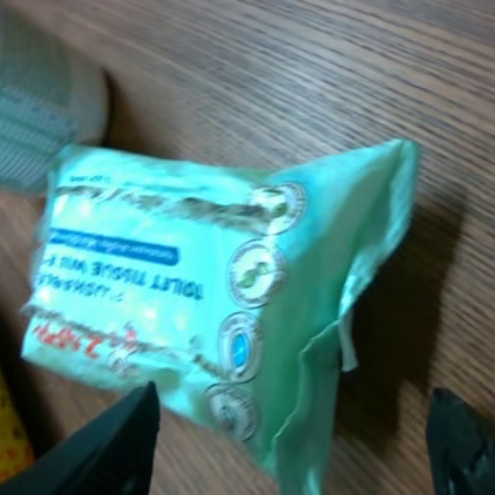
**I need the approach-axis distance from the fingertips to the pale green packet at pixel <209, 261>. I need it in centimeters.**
Approx. 2.1 cm

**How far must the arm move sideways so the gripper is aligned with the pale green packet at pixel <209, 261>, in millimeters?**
Left by 19 mm

